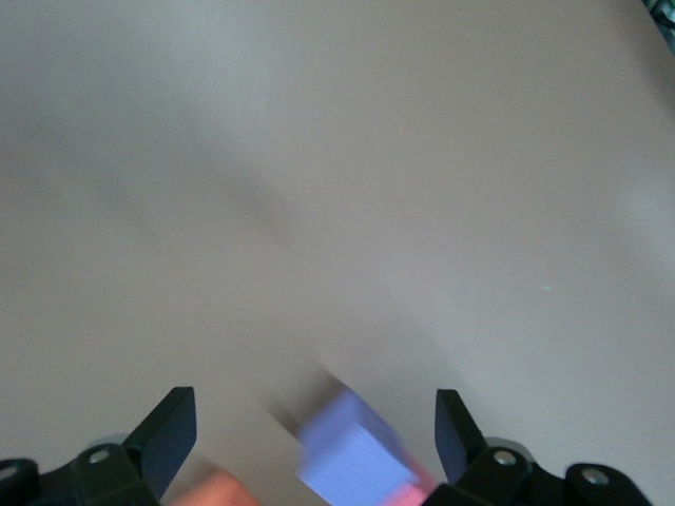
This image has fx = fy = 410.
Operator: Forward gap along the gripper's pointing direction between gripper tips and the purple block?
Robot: Around 0.128 m
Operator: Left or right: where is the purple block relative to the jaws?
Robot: Right
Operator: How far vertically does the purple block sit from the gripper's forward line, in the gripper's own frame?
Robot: Down by 0.100 m
